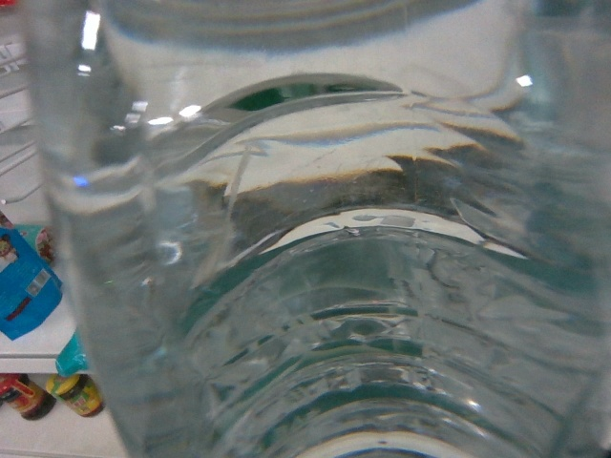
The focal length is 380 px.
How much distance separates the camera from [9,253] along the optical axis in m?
0.596

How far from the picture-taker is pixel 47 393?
2.643 ft

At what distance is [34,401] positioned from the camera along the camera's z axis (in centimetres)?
75.6
